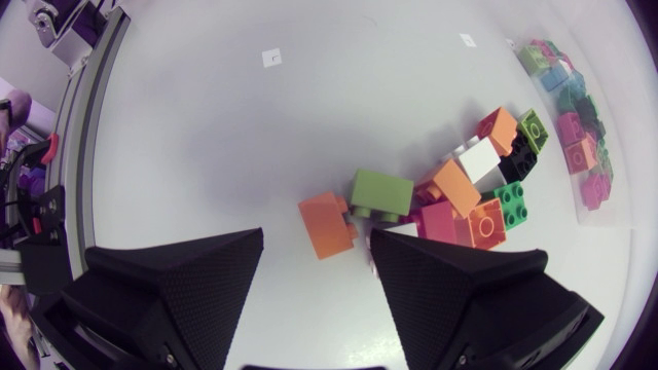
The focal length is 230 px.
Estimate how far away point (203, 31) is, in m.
0.189
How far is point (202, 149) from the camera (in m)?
0.160
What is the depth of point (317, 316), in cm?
13.3
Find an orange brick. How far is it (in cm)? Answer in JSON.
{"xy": [332, 234], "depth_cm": 11.4}
